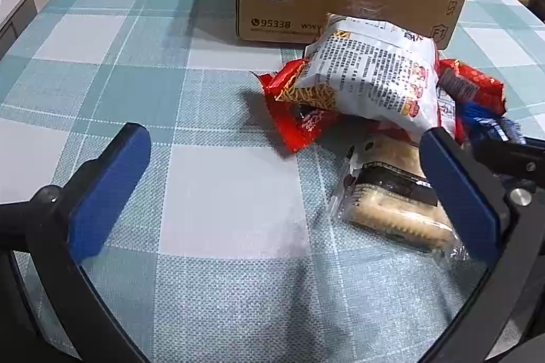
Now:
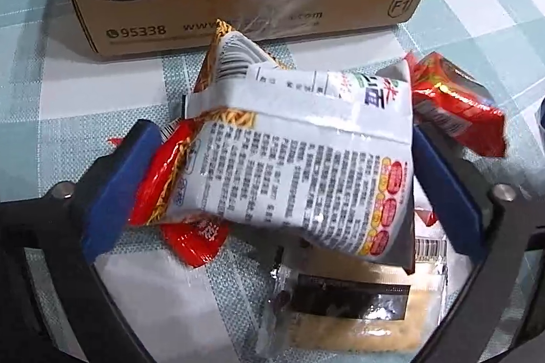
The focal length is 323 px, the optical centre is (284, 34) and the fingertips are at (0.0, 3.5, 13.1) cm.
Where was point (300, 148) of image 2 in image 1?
[371, 48]
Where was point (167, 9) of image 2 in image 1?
[295, 10]
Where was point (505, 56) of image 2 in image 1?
[523, 81]
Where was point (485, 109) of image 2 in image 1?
[487, 77]
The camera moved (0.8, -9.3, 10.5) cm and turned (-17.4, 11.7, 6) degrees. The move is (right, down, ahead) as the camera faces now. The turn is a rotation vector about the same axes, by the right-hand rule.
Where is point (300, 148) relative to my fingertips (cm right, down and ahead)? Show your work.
Same point in image 1: (371, 48)
Lens distortion: small
Without the rotation = (371, 48) rotated by (17.4, -11.7, -6) degrees = (300, -57)
Disparity in y = -57 - 148 = -205 px
Pixels from centre = -57 - 34 = -91 px
Depth = (focal length * move down - pixels from centre * move ahead) / disparity = (323 * (-9.3) - (-91) * 10.5) / (-205) = (-3003.9 - (-955.5)) / (-205) = -2048.4 / (-205) = 10.0 cm
Right of the camera: about 0.5 cm
Down from the camera: about 3.7 cm
Offset = (right, down, depth) - fingertips = (0.5, 3.7, 10.0) - (0.0, 3.5, 13.1) = (0.5, 0.2, -3.1) cm
Would closing now pinch that exact spot? maybe
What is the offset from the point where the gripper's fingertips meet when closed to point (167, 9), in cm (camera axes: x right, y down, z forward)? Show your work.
Same point in image 1: (295, 10)
Lens distortion: small
Without the rotation = (295, 10) rotated by (17.4, -11.7, -6) degrees = (218, -93)
Disparity in y = -93 - 9 = -102 px
Pixels from centre = -93 - 34 = -127 px
Depth = (focal length * move down - pixels from centre * move ahead) / disparity = (323 * (-9.3) - (-127) * 10.5) / (-102) = (-3003.9 - (-1333.5)) / (-102) = -1670.4 / (-102) = 16.4 cm
Right of the camera: about -6.2 cm
Down from the camera: about -1.4 cm
Offset = (right, down, depth) - fingertips = (-6.2, -1.4, 16.4) - (0.0, 3.5, 13.1) = (-6.2, -4.9, 3.3) cm
Would closing now pinch that exact spot? no
